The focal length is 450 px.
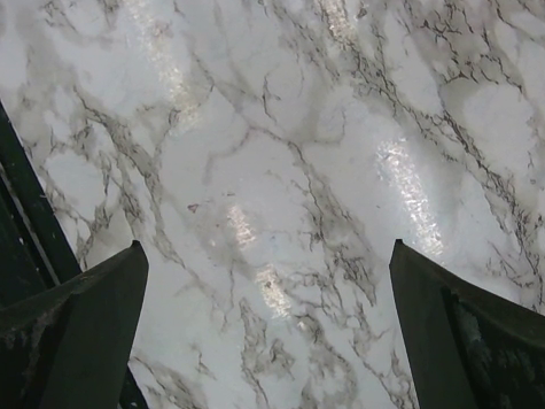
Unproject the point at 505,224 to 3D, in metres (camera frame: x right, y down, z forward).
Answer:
(0.165, 0.014, 0.313)

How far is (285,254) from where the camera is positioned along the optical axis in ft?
1.117

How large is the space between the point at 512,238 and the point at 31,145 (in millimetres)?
367

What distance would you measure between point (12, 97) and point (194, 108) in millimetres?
145

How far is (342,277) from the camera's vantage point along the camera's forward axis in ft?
1.107

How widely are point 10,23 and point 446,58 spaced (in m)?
0.319

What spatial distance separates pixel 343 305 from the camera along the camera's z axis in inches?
13.43

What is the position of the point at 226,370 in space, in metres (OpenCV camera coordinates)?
(-0.037, 0.134, 0.365)

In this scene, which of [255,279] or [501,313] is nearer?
[501,313]

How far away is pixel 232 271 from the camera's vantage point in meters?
0.349

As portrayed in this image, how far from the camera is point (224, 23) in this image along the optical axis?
31.6 cm

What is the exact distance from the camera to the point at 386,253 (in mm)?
329

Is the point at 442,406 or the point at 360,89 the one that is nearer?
the point at 442,406

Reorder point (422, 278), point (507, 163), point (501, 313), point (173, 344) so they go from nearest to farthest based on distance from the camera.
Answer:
1. point (501, 313)
2. point (422, 278)
3. point (507, 163)
4. point (173, 344)

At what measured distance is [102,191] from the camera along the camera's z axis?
35.2 cm

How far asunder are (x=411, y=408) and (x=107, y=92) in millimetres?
336

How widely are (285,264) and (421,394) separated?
22.7 centimetres

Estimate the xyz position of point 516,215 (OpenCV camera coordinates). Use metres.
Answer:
(0.172, 0.008, 0.311)

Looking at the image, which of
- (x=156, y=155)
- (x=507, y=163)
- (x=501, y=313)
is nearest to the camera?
(x=501, y=313)

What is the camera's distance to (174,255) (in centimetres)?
35.3

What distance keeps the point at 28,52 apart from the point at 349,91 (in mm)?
242

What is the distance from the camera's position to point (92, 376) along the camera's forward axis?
0.110 meters

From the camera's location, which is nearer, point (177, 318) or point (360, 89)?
point (360, 89)
